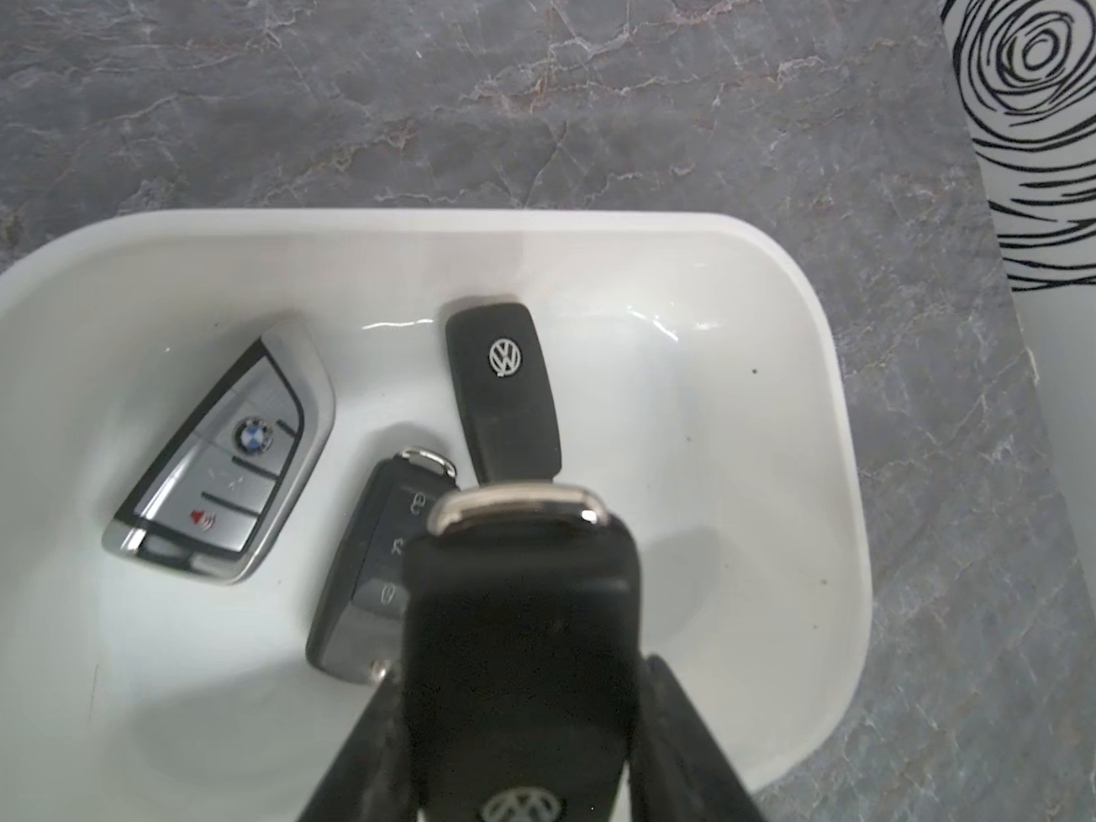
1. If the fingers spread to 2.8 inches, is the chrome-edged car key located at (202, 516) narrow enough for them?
yes
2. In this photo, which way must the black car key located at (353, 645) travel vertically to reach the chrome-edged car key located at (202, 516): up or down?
up
